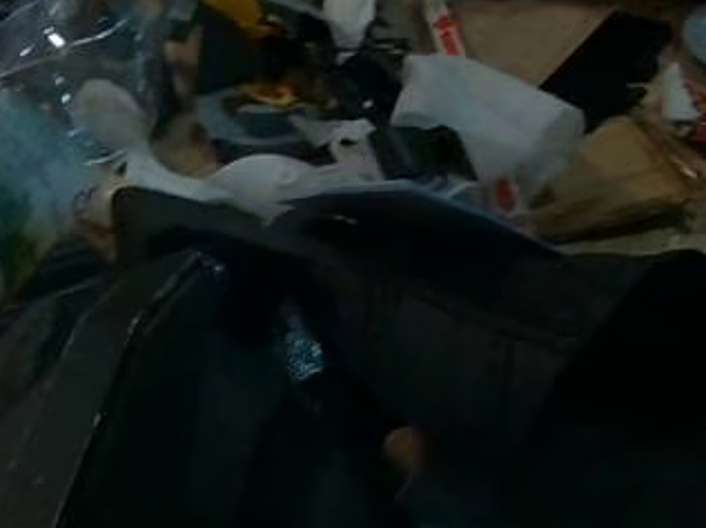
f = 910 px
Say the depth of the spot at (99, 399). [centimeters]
roughly 7.8 cm
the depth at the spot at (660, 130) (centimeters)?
roughly 28.2 cm
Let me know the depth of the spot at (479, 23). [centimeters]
roughly 35.6 cm
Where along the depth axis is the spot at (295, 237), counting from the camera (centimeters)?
roughly 16.4 cm
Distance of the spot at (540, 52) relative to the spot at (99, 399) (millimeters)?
roughly 287 mm
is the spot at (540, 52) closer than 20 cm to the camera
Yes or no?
no
